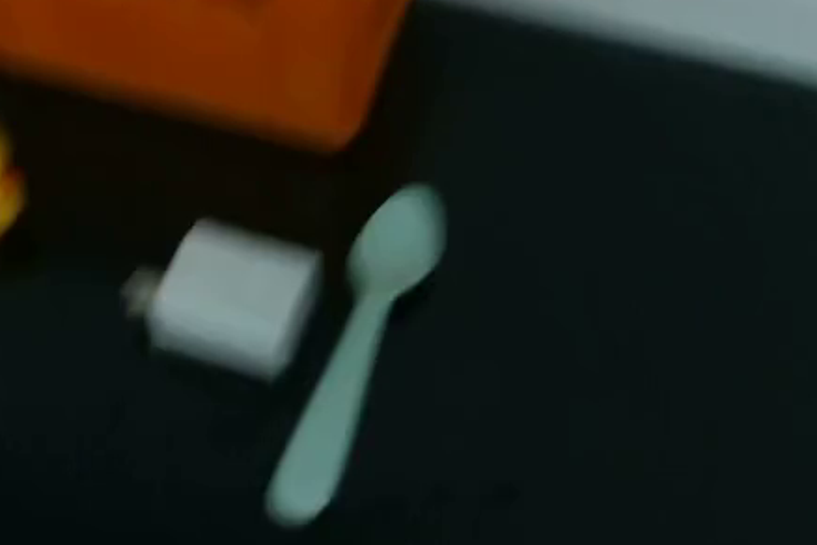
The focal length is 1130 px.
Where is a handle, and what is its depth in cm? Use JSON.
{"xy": [312, 467], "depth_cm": 42.7}
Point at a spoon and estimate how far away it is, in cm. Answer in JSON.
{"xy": [401, 239], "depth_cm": 49.2}
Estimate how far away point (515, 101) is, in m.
0.550
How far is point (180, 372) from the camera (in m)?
0.451
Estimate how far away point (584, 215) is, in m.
0.514
